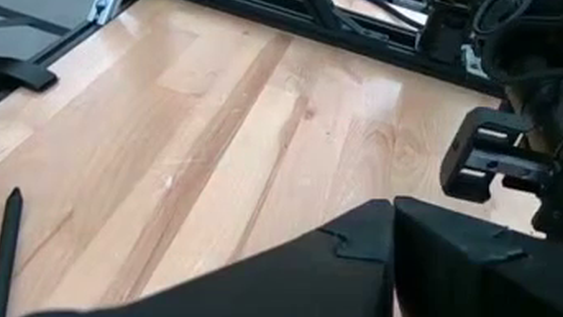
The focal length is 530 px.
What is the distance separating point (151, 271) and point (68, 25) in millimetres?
1888

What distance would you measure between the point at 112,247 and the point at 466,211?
283mm

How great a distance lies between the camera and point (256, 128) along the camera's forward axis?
483 mm

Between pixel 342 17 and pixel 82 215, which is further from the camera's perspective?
pixel 342 17

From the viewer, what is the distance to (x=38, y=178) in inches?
15.65

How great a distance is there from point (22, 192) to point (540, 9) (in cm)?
37.7

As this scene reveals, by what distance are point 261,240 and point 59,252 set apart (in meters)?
0.130

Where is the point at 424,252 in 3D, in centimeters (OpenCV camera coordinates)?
(2.2, 1.4, 8.0)

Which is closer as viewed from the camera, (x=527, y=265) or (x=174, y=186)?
(x=527, y=265)

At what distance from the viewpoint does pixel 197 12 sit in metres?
0.624

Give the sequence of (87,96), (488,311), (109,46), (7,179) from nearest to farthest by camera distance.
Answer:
(488,311), (7,179), (87,96), (109,46)

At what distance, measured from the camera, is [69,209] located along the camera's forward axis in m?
0.381

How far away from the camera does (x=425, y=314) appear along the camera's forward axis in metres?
0.080

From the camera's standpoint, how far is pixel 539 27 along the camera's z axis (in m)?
0.338

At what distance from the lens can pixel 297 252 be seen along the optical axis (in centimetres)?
7.1

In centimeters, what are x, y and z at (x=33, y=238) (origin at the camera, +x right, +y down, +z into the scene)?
(-15.7, 5.1, 36.0)

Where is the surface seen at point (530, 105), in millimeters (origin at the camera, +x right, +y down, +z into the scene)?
(162, -34, 327)

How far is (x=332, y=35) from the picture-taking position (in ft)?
2.031

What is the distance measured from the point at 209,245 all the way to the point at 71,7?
202.1 cm

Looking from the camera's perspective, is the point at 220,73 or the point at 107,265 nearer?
the point at 107,265

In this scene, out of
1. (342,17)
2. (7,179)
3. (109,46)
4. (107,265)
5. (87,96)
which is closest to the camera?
(107,265)

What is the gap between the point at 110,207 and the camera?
388mm

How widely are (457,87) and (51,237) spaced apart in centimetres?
45.0
